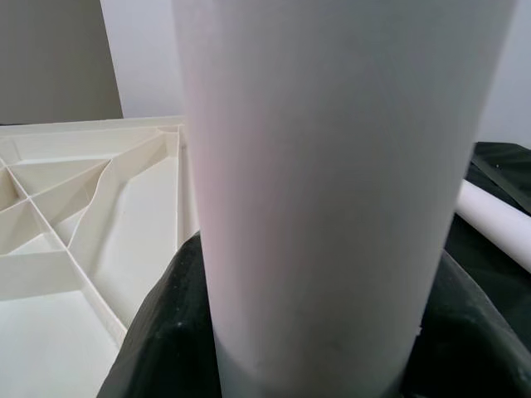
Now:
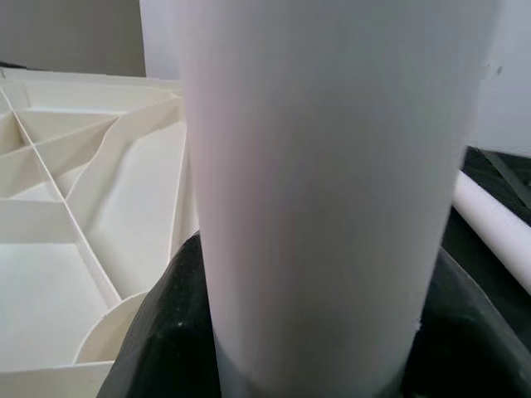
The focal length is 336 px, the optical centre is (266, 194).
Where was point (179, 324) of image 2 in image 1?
on the gripper
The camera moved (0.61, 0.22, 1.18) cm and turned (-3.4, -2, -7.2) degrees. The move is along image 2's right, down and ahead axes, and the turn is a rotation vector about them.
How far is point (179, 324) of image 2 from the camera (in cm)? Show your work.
Same point in image 1: it moves with the camera, so can't triangulate
Depth ≈ 5.6 cm
